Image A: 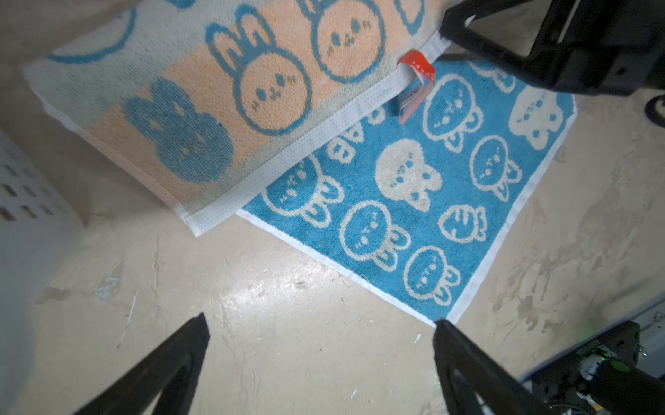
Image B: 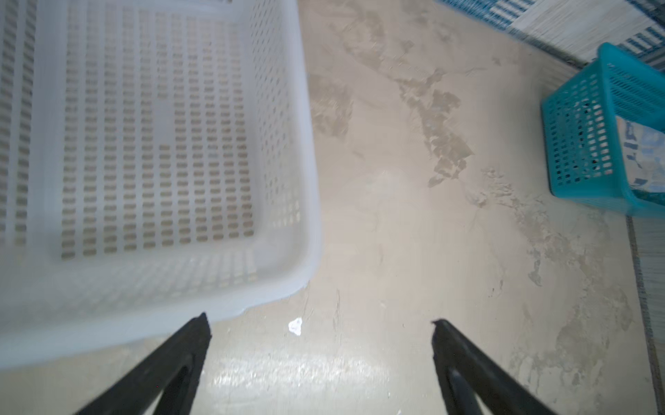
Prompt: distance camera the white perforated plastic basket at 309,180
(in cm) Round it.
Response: 19

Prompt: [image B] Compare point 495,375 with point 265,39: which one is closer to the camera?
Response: point 495,375

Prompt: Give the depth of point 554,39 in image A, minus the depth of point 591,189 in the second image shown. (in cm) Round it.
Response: -24

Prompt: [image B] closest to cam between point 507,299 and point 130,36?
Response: point 130,36

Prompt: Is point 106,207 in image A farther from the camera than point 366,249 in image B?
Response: no

